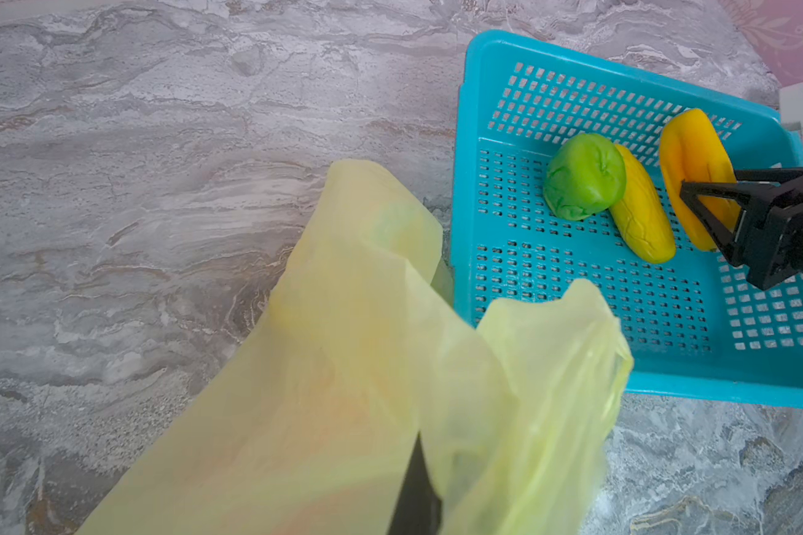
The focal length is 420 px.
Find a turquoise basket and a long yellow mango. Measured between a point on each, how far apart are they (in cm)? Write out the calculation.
Turquoise basket: at (728, 341), depth ~ 42.4 cm
Long yellow mango: at (638, 213), depth ~ 40.8 cm
Offset across the image ~ 15.9 cm
Depth offset = 42.4 - 40.8 = 1.6 cm
Total distance = sqrt(offset across the image**2 + depth offset**2) = sqrt(15.9**2 + 1.6**2) = 16.0 cm
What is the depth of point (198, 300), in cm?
31.7
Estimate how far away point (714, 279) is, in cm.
45.2
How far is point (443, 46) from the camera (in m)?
0.47
